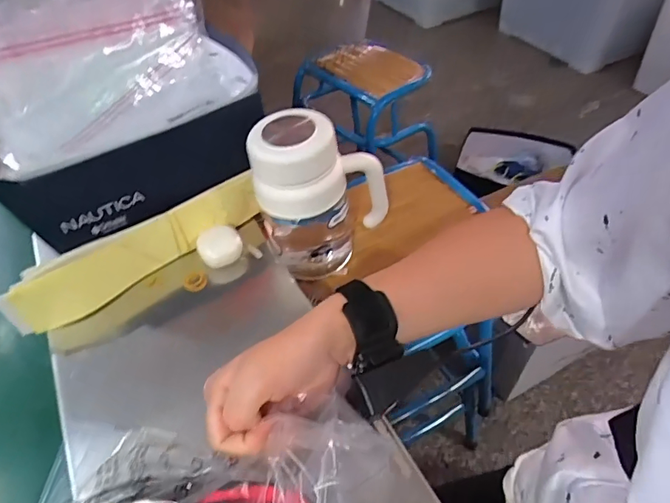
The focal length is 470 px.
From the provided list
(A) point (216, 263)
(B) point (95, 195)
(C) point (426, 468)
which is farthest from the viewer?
(C) point (426, 468)

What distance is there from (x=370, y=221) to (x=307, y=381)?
27.1cm

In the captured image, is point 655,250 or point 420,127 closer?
point 655,250

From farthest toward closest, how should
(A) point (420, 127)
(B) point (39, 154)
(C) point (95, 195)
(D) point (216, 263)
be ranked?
(A) point (420, 127) → (B) point (39, 154) → (D) point (216, 263) → (C) point (95, 195)

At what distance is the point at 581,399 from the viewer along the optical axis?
3.582ft

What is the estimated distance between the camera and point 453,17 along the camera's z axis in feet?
6.611

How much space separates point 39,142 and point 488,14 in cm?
186.4

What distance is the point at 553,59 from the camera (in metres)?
1.829

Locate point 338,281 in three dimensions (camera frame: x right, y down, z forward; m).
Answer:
(0.003, 0.036, 0.567)

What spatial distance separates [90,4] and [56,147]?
18.4 cm

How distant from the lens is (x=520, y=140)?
1490 millimetres

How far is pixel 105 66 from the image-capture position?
22.95 inches

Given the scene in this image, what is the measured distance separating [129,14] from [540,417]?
110.2 centimetres

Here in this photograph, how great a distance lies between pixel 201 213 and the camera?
50.3 cm

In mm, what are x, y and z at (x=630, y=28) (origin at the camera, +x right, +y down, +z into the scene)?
(1147, -869, 1886)

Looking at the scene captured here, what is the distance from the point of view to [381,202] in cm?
54.5

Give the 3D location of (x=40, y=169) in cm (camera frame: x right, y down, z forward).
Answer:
(-35.4, -9.8, 54.7)

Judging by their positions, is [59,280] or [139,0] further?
[139,0]

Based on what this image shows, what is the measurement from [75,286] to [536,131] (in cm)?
175.4

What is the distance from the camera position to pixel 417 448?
104.6 centimetres

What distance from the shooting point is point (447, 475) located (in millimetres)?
1010

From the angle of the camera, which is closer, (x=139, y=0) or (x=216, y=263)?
(x=216, y=263)

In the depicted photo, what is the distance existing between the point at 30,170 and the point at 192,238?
0.726 ft
